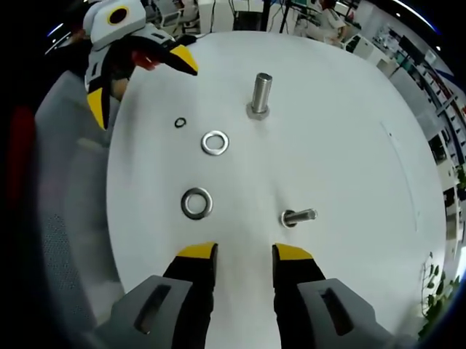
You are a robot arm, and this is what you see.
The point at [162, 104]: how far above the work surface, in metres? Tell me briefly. Its height is 0.000 metres.
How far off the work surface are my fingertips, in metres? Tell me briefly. The drop is 0.029 metres.
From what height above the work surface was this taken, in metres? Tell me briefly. It's 0.167 metres up.
